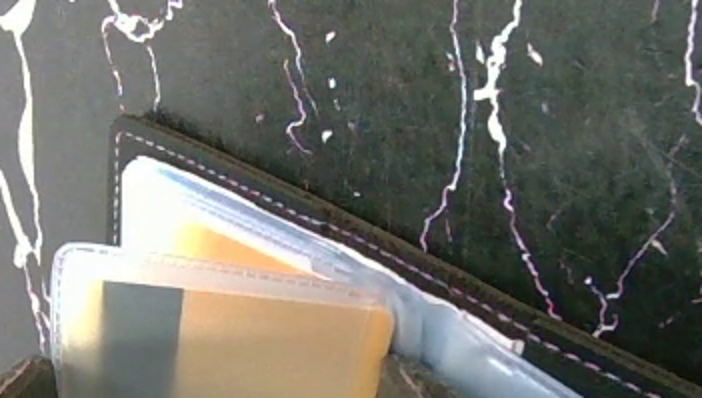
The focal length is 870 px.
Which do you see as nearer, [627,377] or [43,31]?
[627,377]

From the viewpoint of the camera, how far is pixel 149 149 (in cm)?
18.3

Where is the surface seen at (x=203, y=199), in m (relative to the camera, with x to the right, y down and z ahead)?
(-0.029, 0.000, 0.168)

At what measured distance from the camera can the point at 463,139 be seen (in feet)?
0.44

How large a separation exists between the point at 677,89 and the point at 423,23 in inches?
1.52

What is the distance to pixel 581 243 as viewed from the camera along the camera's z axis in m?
0.13

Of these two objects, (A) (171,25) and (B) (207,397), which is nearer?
(B) (207,397)

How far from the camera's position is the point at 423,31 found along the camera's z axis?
135 millimetres

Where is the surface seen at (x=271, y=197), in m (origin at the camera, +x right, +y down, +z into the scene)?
(-0.015, 0.000, 0.161)

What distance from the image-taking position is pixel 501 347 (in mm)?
135

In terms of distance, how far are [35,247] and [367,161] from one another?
12.0 cm

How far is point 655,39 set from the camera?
114mm

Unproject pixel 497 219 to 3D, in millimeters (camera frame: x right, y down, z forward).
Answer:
(22, 3, 135)

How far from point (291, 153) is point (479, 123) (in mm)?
40

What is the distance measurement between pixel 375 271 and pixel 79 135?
91mm

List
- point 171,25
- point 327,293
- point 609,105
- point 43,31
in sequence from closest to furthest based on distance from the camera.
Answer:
point 609,105 < point 327,293 < point 171,25 < point 43,31

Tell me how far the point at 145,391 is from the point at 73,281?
2.3cm

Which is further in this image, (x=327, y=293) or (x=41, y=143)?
(x=41, y=143)

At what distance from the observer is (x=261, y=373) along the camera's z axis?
0.14 metres

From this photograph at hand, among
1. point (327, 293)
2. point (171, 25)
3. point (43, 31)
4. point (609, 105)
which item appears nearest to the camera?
point (609, 105)

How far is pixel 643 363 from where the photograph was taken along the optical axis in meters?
0.12

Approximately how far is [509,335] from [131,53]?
99 mm

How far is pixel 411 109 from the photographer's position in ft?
0.46
